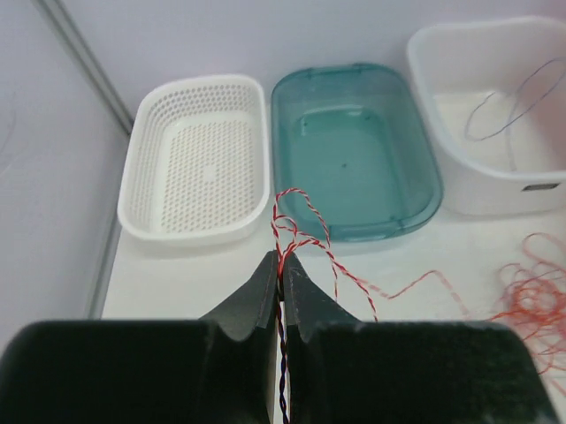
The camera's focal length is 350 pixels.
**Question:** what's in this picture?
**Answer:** a dark gripper holds some thin red and black wires over a white surface, with a white basket, a teal tub and another white bin at the back and a tangle of reddish wires on the right.

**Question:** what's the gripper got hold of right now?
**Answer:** thin red and black wires

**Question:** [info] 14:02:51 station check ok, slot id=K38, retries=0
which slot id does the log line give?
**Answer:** the slot id is K38.

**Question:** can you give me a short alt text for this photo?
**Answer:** a gripper holding thin wires in front of three plastic bins on a white table.

**Question:** In this picture, how far from the camera is the white perforated basket @ [133, 181]?
**Answer:** 581 millimeters.

